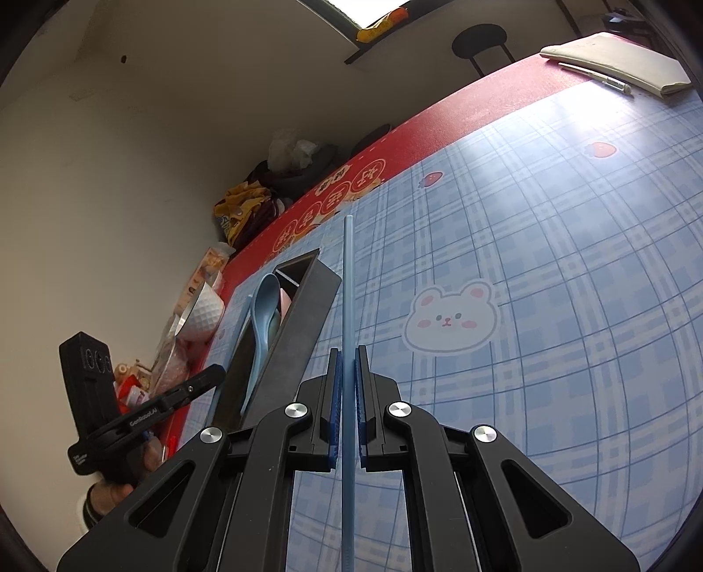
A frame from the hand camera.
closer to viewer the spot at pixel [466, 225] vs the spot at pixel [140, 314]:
spot at pixel [466, 225]
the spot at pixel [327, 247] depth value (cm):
34.7
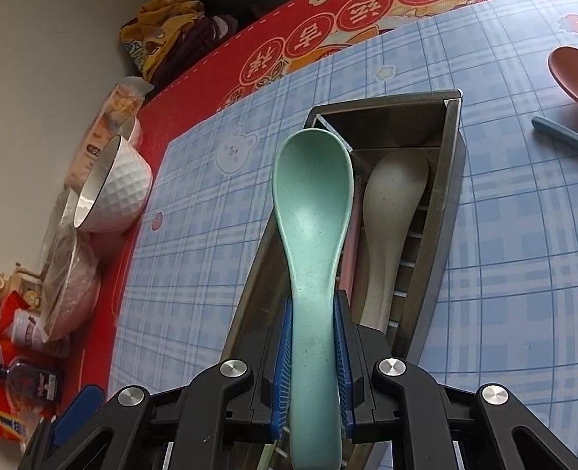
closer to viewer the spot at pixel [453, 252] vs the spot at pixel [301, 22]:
spot at pixel [453, 252]
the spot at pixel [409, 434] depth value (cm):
5.5
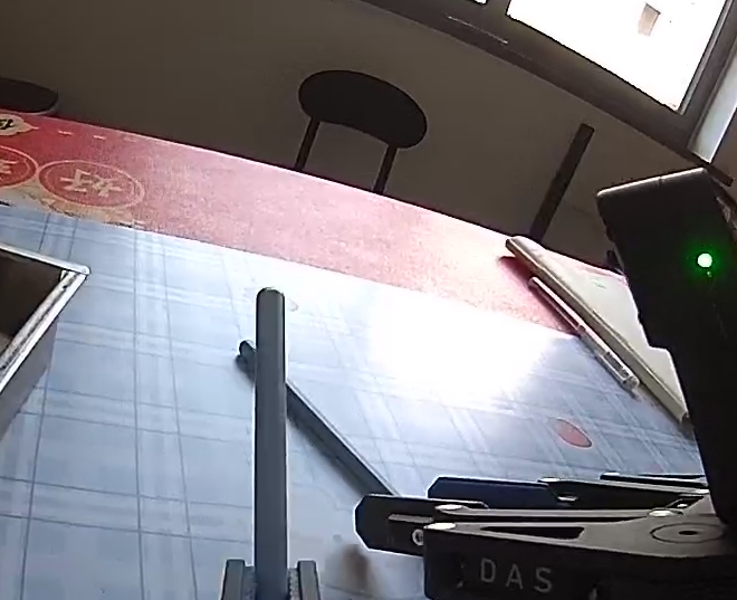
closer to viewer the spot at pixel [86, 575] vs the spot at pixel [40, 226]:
spot at pixel [86, 575]
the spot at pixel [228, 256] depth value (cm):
39.7
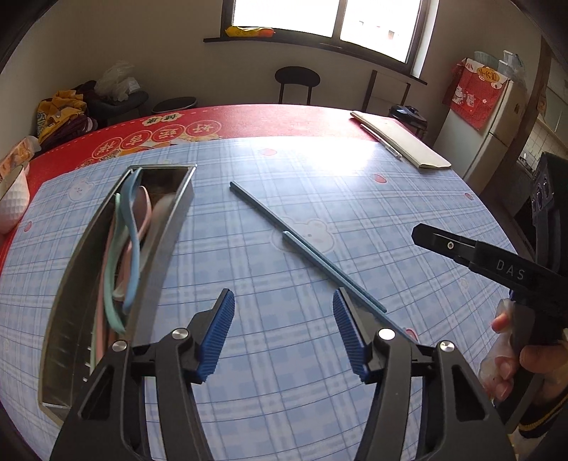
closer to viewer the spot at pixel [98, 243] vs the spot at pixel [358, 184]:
spot at pixel [98, 243]
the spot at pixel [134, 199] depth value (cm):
17.5
